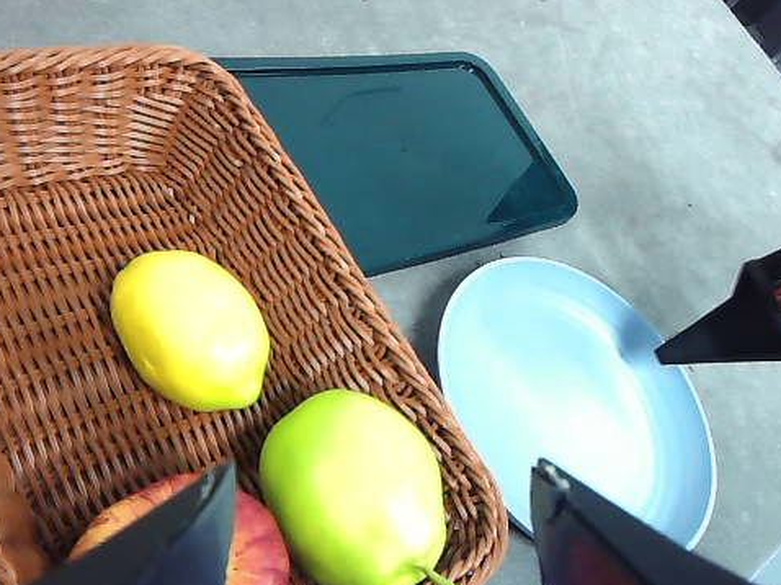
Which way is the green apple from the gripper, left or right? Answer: left
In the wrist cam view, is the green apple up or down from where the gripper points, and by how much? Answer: down by 7.9 cm
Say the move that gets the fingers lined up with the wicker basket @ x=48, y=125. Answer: left by 15.6 cm, then up by 4.2 cm
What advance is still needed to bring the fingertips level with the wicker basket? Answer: about 24.3 cm
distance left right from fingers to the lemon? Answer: left by 7.7 cm
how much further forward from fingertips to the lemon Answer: about 16.2 cm
